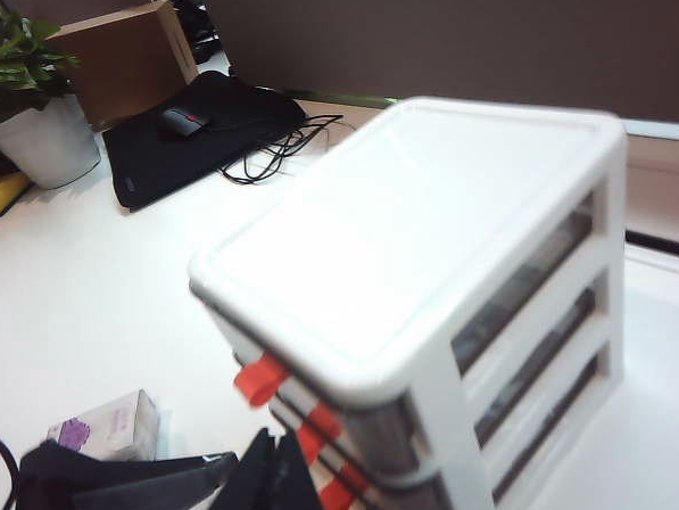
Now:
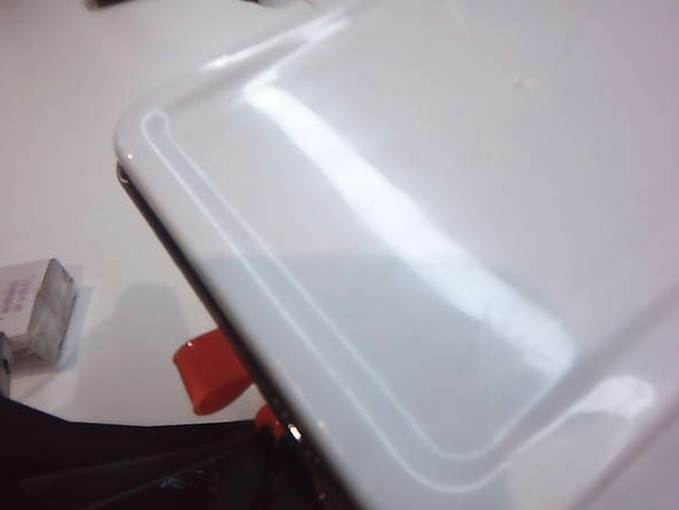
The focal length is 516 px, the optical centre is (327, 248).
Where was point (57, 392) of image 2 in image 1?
hidden
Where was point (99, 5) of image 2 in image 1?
[131, 210]
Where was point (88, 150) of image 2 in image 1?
[145, 314]
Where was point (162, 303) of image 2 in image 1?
[226, 406]
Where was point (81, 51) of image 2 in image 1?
[124, 246]
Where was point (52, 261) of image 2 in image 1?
[141, 391]
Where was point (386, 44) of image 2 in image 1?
[345, 185]
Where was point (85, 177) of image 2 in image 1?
[147, 333]
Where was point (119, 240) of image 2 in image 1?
[184, 371]
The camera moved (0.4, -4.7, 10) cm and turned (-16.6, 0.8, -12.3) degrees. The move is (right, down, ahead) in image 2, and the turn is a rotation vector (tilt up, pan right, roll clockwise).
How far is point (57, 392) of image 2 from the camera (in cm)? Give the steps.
Match in image 1: hidden, so can't triangulate
Depth ≈ 27.2 cm
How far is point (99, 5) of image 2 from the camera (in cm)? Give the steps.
Match in image 1: (131, 210)
Lens distortion: small
Corrected for the turn = (131, 210) rotated by (16.6, -0.8, 12.3) degrees = (137, 5)
Disparity in x = 137 - 99 = 38 px
Pixels from centre = 137 - 327 = -190 px
Depth = (focal length * move right - pixels from centre * move ahead) / disparity = (516 * 0.4 - (-190) * 10) / 38 = (206.4 - (-1900)) / 38 = 2106.4 / 38 = 55.4 cm
